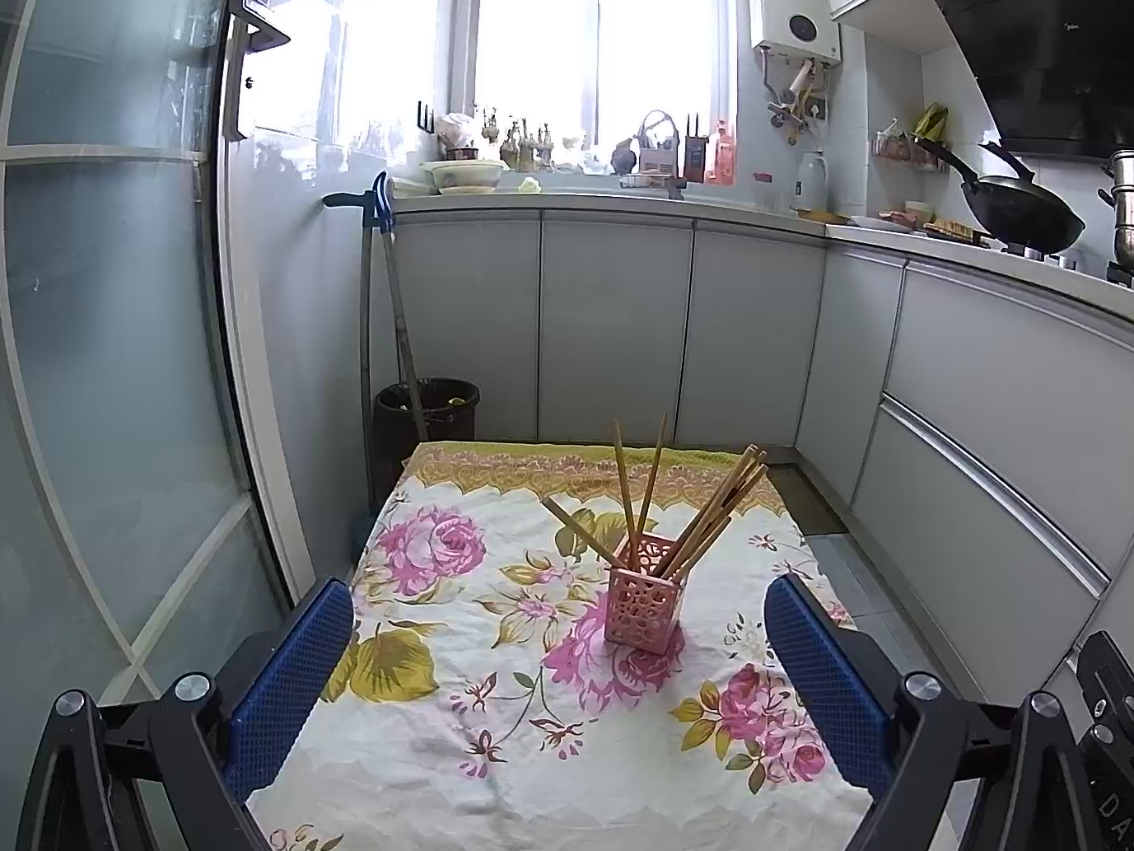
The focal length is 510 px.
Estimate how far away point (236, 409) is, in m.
0.451
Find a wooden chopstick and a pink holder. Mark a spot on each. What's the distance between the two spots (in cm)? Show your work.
Wooden chopstick: at (613, 562), depth ≈ 47.0 cm
Pink holder: at (641, 602), depth ≈ 47.6 cm
Difference in the image plane ≈ 5.2 cm
Depth difference = 47.6 − 47.0 = 0.6 cm
Distance = √(difference in the image plane² + depth difference²) = √(5.2² + 0.6²) = 5.2 cm
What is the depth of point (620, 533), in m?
0.687
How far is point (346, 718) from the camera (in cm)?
38.5
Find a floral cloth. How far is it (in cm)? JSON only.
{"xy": [509, 773], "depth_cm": 35.6}
